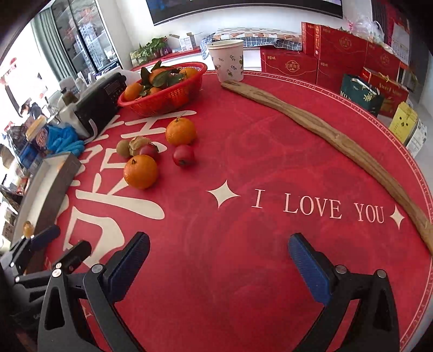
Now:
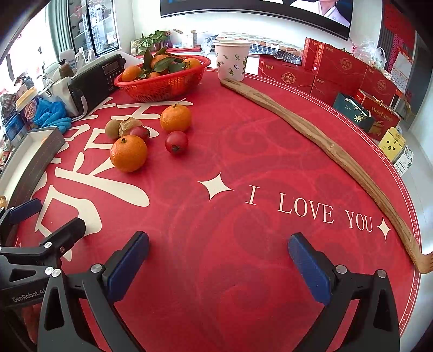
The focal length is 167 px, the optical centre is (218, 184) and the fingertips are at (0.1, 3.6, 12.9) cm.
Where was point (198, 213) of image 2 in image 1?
[208, 221]
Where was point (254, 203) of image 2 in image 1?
[260, 207]
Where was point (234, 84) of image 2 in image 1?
[234, 86]
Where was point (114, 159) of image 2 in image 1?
[128, 180]
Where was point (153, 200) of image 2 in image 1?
[167, 213]
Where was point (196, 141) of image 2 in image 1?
[202, 151]
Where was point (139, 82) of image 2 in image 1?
[141, 101]
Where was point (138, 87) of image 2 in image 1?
[141, 105]
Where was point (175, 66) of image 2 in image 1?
[173, 78]
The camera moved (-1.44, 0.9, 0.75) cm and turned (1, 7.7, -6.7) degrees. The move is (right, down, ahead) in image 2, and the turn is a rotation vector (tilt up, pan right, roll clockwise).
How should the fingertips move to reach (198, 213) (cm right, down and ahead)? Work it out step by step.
In image 1: (208, 221)
Lens distortion: small
Corrected for the turn = (208, 221) rotated by (-1, -7.7, 6.7) degrees = (181, 222)
Parallax in x = 181 - 198 = -17 px
Pixels from centre = 181 - 218 = -37 px
Depth = (focal length · move right - pixels from centre · move ahead) / parallax = (167 · (-1.44) - (-37) · 0.75) / (-17) = (-240.48 - (-27.75)) / (-17) = -212.73 / (-17) = 12.5 cm
Right of the camera = (x - centre x) · depth / focal length = (198 - 218) · 12.5 / 167 = -1.5 cm
Down from the camera = (y - centre y) · depth / focal length = (213 - 184) · 12.5 / 167 = 2.2 cm
From the fingertips = (right, down, depth) - fingertips = (-1.5, 2.2, 12.5) - (0.1, 3.6, 12.9) = (-1.6, -1.4, -0.4) cm
Between the fingers? maybe
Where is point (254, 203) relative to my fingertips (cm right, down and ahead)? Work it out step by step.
In image 1: (260, 207)
Lens distortion: small
Corrected for the turn = (260, 207) rotated by (-1, -7.7, 6.7) degrees = (234, 213)
Parallax in x = 234 - 254 = -20 px
Pixels from centre = 234 - 218 = 16 px
Depth = (focal length · move right - pixels from centre · move ahead) / parallax = (167 · (-1.44) - 16 · 0.75) / (-20) = (-240.48 - 12) / (-20) = -252.48 / (-20) = 12.6 cm
Right of the camera = (x - centre x) · depth / focal length = (254 - 218) · 12.6 / 167 = 2.7 cm
Down from the camera = (y - centre y) · depth / focal length = (203 - 184) · 12.6 / 167 = 1.4 cm
From the fingertips = (right, down, depth) - fingertips = (2.7, 1.4, 12.6) - (0.1, 3.6, 12.9) = (2.6, -2.2, -0.3) cm
Between the fingers? no
